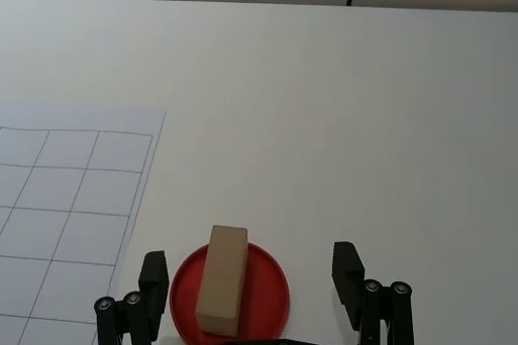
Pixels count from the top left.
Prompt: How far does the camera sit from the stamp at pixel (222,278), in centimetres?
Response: 19.6 centimetres

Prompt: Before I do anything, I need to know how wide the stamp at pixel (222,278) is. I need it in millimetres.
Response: 21 millimetres

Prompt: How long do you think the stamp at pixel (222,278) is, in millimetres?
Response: 54 millimetres

